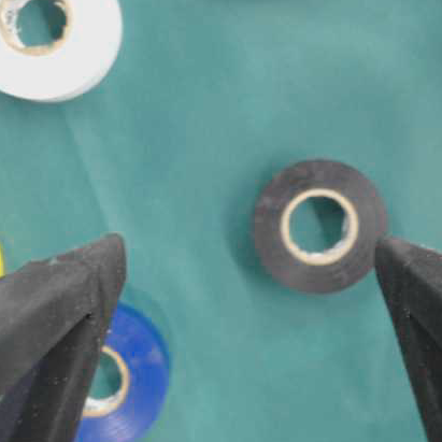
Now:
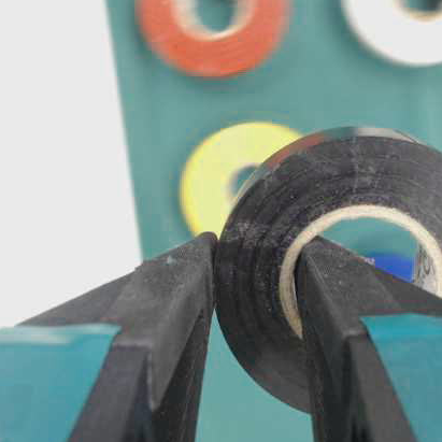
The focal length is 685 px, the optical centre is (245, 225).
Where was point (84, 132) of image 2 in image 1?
out of view
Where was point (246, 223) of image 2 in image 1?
moved
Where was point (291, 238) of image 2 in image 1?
moved
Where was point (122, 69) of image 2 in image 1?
out of view
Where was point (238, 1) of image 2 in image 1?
out of view
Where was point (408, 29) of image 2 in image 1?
[27, 67]
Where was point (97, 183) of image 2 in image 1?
out of view
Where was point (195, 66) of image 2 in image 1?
out of view
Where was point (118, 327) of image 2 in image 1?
on the gripper
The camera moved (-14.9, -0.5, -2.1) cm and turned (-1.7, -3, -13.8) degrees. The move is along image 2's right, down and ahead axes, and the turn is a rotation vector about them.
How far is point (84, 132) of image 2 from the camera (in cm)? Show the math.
In image 1: out of view, so can't triangulate
Estimated depth ≈ 38.3 cm
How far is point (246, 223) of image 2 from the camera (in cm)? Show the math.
In image 1: it moved, so can't triangulate
Estimated depth ≈ 14.1 cm
